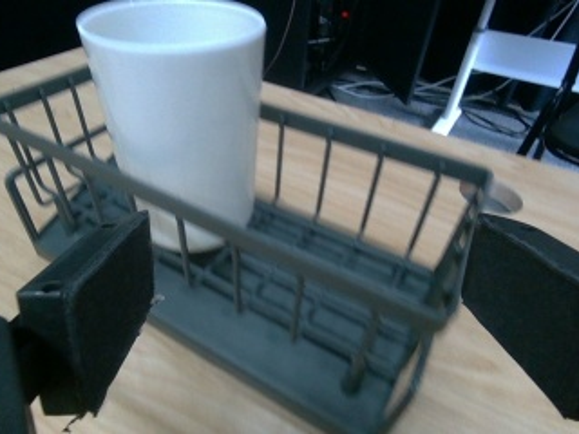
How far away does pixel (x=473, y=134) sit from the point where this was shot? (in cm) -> roughly 161.0 centimeters
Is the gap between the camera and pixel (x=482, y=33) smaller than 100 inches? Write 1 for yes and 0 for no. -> 1
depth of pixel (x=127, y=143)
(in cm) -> roughly 15.4 centimeters
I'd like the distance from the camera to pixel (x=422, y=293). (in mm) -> roughly 204 millimeters
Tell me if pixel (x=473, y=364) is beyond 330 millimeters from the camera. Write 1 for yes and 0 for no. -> 0
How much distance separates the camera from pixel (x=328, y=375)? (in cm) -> roughly 18.5 centimeters
